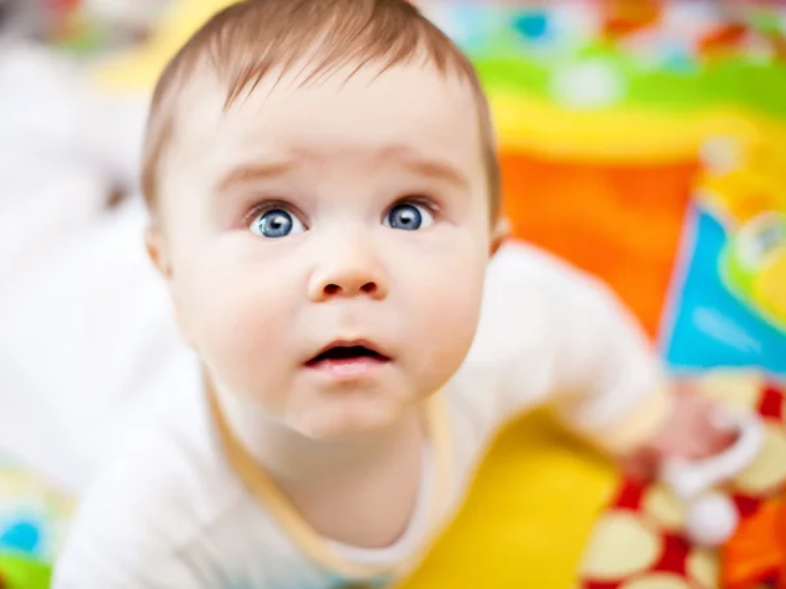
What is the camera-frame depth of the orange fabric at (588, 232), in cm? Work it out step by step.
Edges: (502, 170), (697, 170)
Real span across the line of sight ≈ 21.4 cm
Span in the image = 697 − 502 = 195 px
Focal length ≈ 910 px
Distance = focal length × real span / span in the image = 910 × 21.4 / 195 = 99.9 cm
